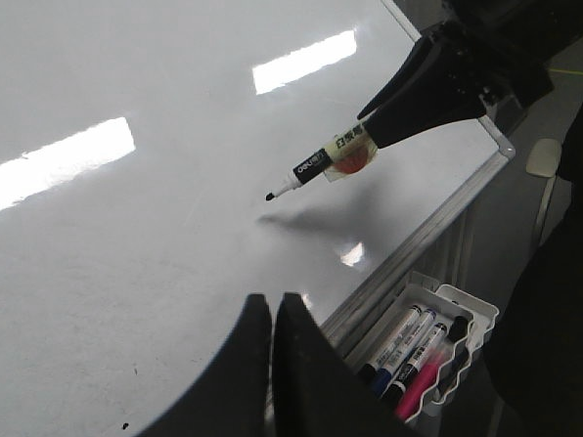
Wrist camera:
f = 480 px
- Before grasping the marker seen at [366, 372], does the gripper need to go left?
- no
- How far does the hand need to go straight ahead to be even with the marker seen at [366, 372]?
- 0.318 m
